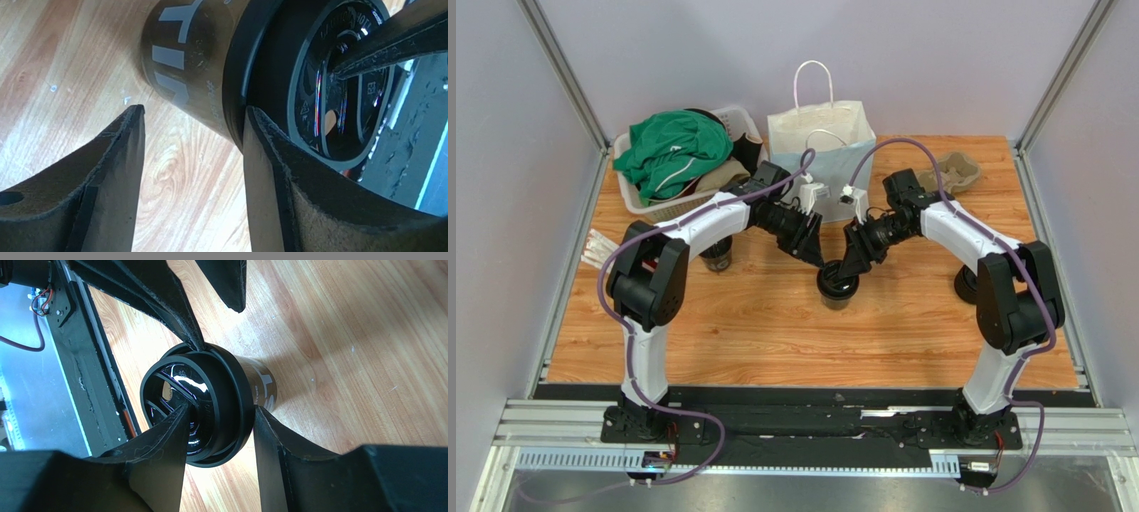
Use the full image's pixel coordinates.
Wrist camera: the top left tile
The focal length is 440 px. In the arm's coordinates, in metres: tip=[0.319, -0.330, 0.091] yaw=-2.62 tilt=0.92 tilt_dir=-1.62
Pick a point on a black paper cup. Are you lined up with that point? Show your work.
Black paper cup: at (192, 55)
Going straight down, the gripper lands at: (95, 81)
Offset right in the picture ≈ 0.016 m
Offset up in the picture ≈ 0.018 m
Picture right, in the arm's axes = (cos(yaw), sin(yaw)) = (cos(-2.62), sin(-2.62)) = (-0.867, -0.498)
Picture up, in the arm's axes = (-sin(yaw), cos(yaw)) = (0.498, -0.867)
Move = offset right * picture right + offset up * picture up = 0.016 * (-0.867, -0.498) + 0.018 * (0.498, -0.867) = (-0.005, -0.024) m
New position = tip + move = (0.319, -0.330) + (-0.005, -0.024) = (0.314, -0.354) m
Length of the move = sqrt((-0.005)^2 + (-0.024)^2) = 0.025 m
Lined up (within 0.02 m)? 0.025 >= 0.02, so no
